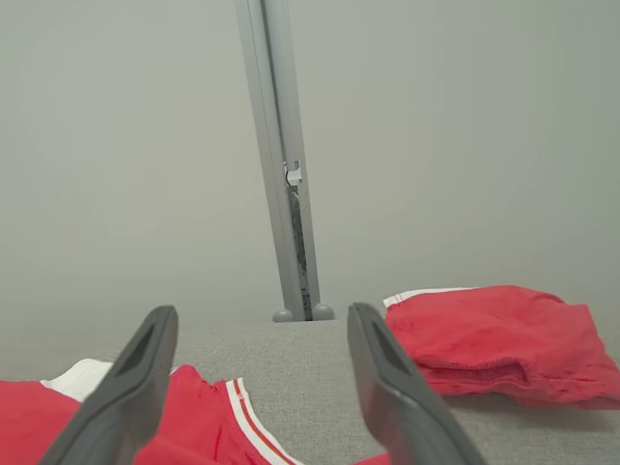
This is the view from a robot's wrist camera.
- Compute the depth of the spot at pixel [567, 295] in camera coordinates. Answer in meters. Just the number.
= 0.764
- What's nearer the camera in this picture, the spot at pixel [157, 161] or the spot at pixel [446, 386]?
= spot at pixel [446, 386]
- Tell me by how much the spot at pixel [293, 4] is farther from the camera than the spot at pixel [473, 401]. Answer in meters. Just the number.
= 0.342
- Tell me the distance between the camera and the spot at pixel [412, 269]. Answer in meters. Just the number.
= 0.768
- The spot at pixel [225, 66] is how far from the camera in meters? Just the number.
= 0.676
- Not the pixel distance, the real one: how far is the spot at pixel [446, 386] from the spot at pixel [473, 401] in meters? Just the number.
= 0.030
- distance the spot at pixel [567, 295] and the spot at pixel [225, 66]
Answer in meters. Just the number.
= 0.683
